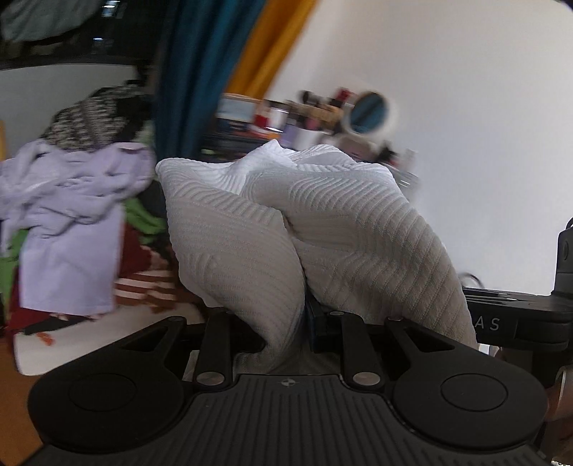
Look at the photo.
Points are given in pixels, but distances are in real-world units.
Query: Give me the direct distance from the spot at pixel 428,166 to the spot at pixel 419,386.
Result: 100.3 centimeters.
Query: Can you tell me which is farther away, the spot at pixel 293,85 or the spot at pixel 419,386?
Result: The spot at pixel 293,85.
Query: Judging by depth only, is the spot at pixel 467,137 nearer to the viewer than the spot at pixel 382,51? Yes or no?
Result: Yes.
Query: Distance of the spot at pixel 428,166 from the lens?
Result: 86.9 centimeters.
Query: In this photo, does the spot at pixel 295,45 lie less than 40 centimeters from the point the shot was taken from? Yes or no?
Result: No.
